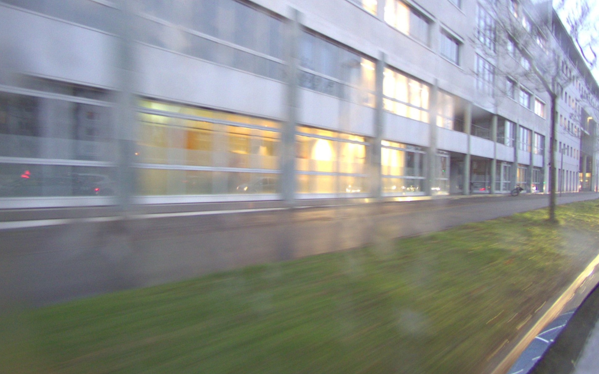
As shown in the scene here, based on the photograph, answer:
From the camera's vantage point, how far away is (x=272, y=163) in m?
11.1

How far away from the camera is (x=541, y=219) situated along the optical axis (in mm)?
9802

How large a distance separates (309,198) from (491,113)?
2144cm

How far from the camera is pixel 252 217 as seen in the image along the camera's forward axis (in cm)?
847

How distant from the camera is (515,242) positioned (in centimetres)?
647

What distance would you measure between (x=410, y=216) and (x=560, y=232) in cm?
382

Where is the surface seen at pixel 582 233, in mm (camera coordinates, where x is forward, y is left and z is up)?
(8676, -7802, -1217)

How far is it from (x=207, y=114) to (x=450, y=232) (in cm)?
898

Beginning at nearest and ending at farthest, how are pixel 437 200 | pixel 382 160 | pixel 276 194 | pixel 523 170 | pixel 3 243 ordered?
pixel 3 243 → pixel 276 194 → pixel 382 160 → pixel 437 200 → pixel 523 170

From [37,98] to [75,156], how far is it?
147 cm

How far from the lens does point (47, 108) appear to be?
718 cm

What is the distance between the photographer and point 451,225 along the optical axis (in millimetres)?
8176

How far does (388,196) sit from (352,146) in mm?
3036

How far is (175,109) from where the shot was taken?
1083 cm

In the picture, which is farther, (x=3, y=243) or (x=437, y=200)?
(x=437, y=200)

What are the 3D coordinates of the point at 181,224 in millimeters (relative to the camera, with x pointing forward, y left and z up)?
(7192, 2747, -832)

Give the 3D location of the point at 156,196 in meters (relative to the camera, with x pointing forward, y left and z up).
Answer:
(8.54, 3.95, -0.24)

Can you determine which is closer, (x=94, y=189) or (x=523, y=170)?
(x=94, y=189)

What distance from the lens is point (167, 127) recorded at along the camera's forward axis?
13.7 meters

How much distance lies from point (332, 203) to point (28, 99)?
9730 mm

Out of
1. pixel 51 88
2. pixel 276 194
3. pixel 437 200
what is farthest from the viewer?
pixel 437 200

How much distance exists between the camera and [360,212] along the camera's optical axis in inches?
410

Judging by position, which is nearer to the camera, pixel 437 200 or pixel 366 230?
pixel 366 230
